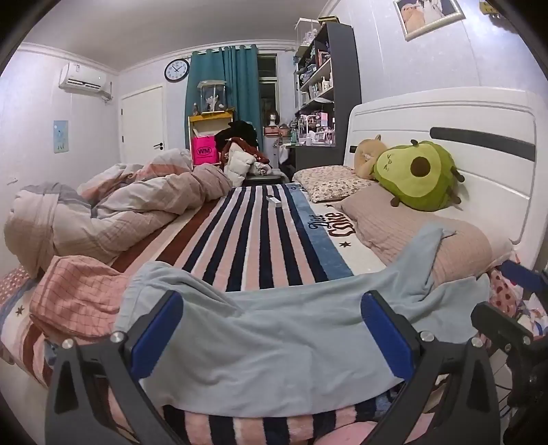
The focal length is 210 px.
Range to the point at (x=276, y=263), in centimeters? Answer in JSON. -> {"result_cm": 55.5}
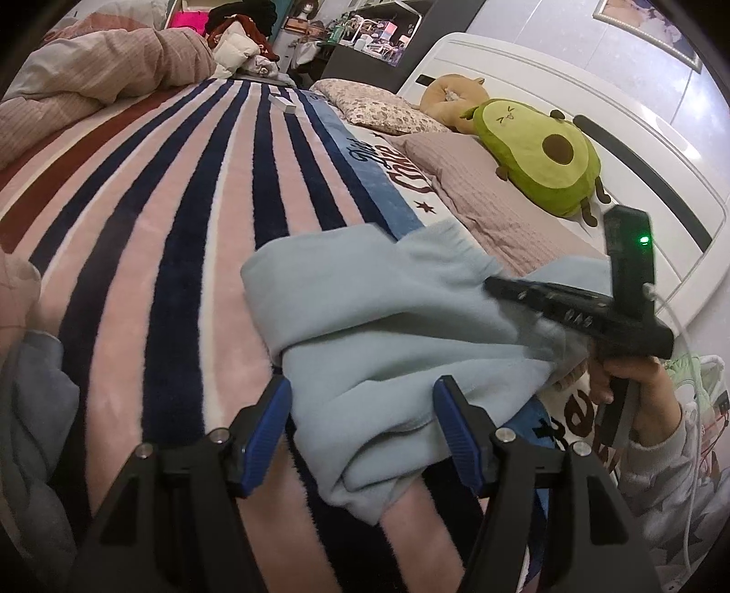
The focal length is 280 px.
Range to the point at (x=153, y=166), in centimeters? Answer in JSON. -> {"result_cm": 23.0}
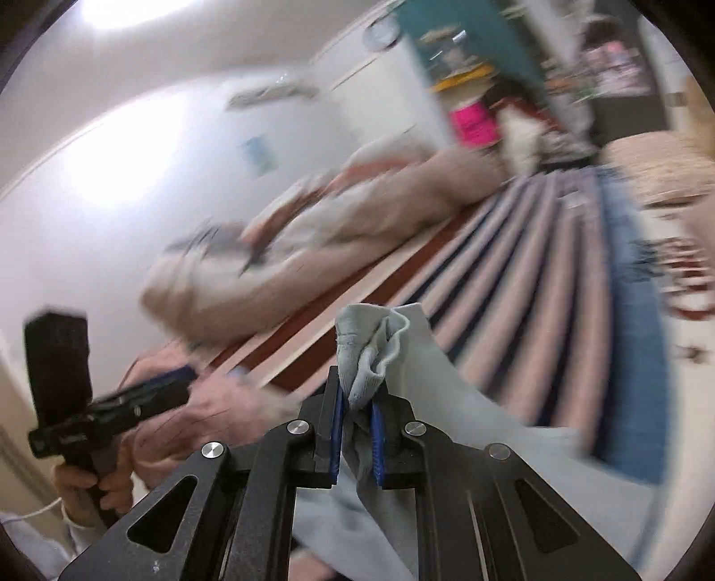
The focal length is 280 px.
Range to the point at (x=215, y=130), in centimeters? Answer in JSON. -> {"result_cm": 207.6}
